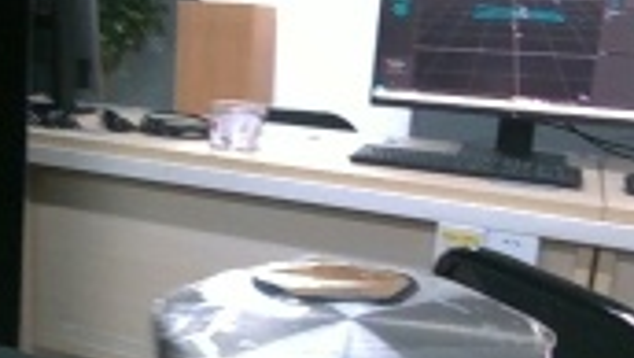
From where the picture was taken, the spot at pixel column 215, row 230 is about 158.5 cm away.
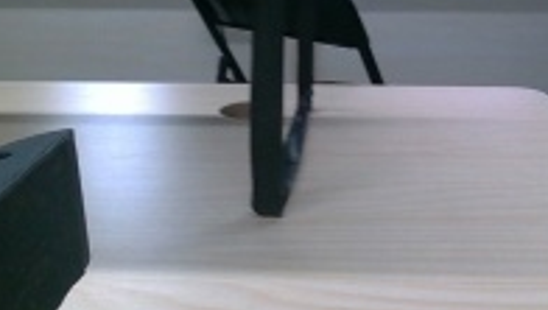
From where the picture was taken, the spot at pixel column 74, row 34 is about 168.3 cm away.
